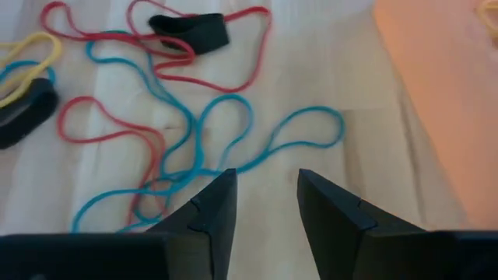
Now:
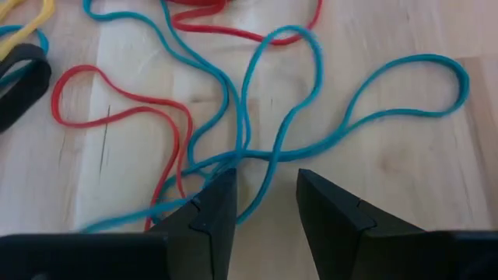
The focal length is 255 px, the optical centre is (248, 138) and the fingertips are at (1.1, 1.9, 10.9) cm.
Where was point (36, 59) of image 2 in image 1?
[49, 91]
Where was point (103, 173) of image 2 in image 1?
[96, 179]
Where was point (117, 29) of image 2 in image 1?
[111, 71]
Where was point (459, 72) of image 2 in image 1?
[341, 119]
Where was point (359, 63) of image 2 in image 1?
[279, 107]
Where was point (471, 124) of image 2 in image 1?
[345, 155]
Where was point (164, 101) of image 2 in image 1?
[144, 127]
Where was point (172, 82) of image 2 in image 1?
[152, 113]
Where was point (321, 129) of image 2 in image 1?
[252, 152]
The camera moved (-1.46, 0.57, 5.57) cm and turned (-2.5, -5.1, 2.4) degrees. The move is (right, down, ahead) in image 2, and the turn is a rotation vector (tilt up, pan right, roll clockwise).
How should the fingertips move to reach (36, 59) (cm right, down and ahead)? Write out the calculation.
Match in image 1: (49, 91)
Lens distortion: small
Corrected for the turn = (49, 91) rotated by (2.5, 5.1, -2.4) degrees = (80, 90)
Disparity in x = 80 - 36 = 44 px
Pixels from centre = 80 - 248 = -168 px
Depth = (focal length * move right - pixels from centre * move ahead) / disparity = (255 * (-1.46) - (-168) * 5.57) / 44 = (-372.3 - (-935.76)) / 44 = 563.46 / 44 = 12.8 cm
Right of the camera: about -10.8 cm
Down from the camera: about -4.0 cm
Offset = (right, down, depth) - fingertips = (-10.8, -4.0, 12.8) - (1.1, 1.9, 10.9) = (-11.9, -5.9, 1.9) cm
Is that point where the fingertips would close? no
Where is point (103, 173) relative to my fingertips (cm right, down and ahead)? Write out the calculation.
Match in image 1: (96, 179)
Lens distortion: small
Corrected for the turn = (96, 179) rotated by (2.5, 5.1, -2.4) degrees = (128, 172)
Disparity in x = 128 - 103 = 25 px
Pixels from centre = 128 - 248 = -120 px
Depth = (focal length * move right - pixels from centre * move ahead) / disparity = (255 * (-1.46) - (-120) * 5.57) / 25 = (-372.3 - (-668.4)) / 25 = 296.1 / 25 = 11.8 cm
Right of the camera = (x - centre x) * depth / focal length = (103 - 248) * 11.8 / 255 = -6.7 cm
Down from the camera = (y - centre y) * depth / focal length = (173 - 138) * 11.8 / 255 = 1.6 cm
Offset = (right, down, depth) - fingertips = (-6.7, 1.6, 11.8) - (1.1, 1.9, 10.9) = (-7.8, -0.3, 0.9) cm
Is that point where the fingertips would close? no
